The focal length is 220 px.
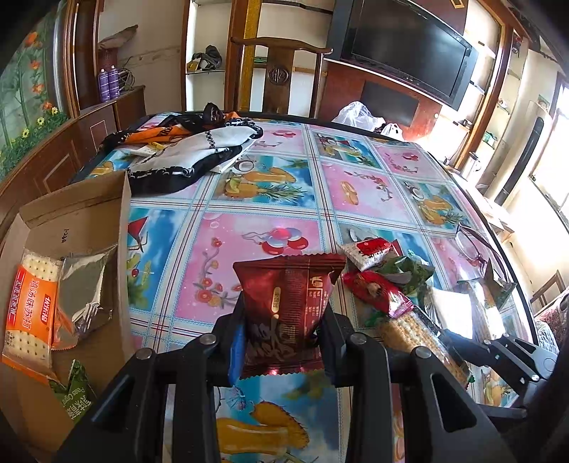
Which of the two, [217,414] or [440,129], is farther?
[440,129]

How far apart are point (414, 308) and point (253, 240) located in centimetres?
16.4

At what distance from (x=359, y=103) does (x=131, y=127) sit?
4.641 ft

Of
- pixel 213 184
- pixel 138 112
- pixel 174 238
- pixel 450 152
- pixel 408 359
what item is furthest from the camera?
pixel 450 152

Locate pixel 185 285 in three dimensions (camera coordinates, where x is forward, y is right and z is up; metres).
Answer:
(0.173, -0.084, -0.039)

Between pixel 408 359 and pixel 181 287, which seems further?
pixel 181 287

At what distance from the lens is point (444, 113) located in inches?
50.79

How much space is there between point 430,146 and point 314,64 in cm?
128.0

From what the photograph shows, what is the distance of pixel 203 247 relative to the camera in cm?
20.1

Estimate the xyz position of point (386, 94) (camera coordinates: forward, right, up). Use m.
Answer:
(1.219, 0.763, 1.070)

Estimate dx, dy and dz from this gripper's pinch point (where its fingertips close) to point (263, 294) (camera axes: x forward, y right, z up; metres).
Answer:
(-0.038, -0.008, 0.011)

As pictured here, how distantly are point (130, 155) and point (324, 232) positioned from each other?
35.4 centimetres

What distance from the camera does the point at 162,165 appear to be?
23.5cm

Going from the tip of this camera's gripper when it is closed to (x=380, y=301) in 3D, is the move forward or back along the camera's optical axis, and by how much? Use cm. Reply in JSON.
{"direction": "forward", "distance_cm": 3.4}

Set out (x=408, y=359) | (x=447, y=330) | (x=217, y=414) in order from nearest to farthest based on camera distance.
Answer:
(x=408, y=359), (x=217, y=414), (x=447, y=330)

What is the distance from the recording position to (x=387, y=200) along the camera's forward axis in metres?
0.30

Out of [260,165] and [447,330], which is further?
[260,165]

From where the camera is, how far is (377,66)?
98.2 centimetres

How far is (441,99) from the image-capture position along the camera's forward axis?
43.12 inches

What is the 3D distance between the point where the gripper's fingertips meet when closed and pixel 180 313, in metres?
0.09

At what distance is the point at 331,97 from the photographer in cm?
124.4

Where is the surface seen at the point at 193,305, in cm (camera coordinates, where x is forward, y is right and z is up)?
(16.2, -7.3, -5.3)

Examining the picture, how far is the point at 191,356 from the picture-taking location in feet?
0.21

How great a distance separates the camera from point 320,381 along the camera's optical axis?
0.14 metres

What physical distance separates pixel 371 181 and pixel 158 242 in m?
0.32

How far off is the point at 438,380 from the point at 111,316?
21.3 centimetres

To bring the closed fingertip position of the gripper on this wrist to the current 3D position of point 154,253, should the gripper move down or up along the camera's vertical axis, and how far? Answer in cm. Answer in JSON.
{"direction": "up", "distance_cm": 2.1}
